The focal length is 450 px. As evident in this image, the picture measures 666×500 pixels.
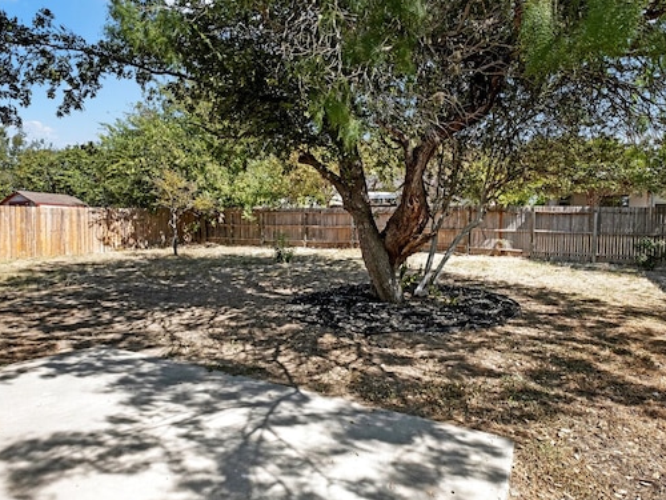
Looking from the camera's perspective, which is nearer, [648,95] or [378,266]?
[648,95]

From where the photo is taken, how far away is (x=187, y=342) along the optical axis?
4875 millimetres

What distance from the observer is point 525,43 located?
97.5 inches

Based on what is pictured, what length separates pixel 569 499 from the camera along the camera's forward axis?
2.07 meters

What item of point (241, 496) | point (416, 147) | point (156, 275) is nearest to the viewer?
point (241, 496)

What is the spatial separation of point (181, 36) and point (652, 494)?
4.56m

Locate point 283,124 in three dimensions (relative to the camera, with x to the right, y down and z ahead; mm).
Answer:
(-570, -1445, 5248)

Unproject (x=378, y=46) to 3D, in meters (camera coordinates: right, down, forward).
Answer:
(0.29, -1.26, 2.77)

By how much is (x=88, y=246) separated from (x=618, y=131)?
15.6 m

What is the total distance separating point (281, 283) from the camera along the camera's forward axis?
8.76 meters

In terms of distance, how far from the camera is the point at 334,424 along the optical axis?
2839 mm

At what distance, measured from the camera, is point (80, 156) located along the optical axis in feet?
98.8

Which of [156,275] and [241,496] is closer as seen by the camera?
[241,496]

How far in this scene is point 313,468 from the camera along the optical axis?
92.0 inches

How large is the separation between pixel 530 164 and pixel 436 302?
2.39m

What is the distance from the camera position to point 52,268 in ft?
37.5

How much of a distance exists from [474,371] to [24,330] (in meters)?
5.03

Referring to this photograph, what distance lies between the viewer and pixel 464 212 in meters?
14.5

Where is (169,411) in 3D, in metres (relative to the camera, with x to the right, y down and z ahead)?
(-1.06, 1.05, 3.06)

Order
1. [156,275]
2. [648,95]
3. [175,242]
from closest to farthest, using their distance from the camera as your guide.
[648,95] → [156,275] → [175,242]

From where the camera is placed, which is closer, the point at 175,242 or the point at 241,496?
the point at 241,496

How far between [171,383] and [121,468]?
4.16ft

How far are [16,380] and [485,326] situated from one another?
4.54 m
